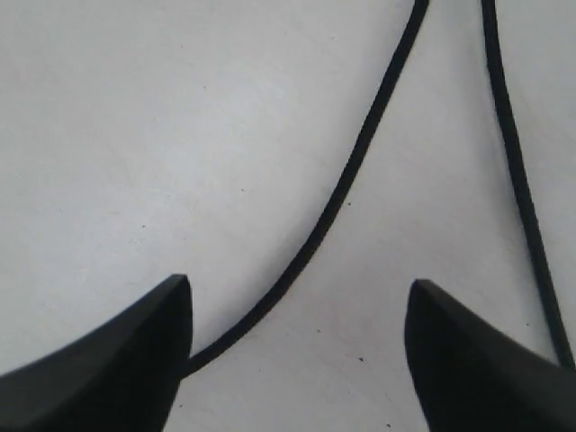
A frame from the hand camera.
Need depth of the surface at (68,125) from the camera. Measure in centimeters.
Roughly 21.5 cm
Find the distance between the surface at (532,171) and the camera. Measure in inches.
Roughly 8.7 in
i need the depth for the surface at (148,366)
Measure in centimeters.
Roughly 8.9 cm
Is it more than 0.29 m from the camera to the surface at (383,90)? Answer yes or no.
No
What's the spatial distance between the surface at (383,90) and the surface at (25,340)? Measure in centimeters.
Roughly 21.0 cm
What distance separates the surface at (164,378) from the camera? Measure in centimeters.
Roughly 9.9 cm
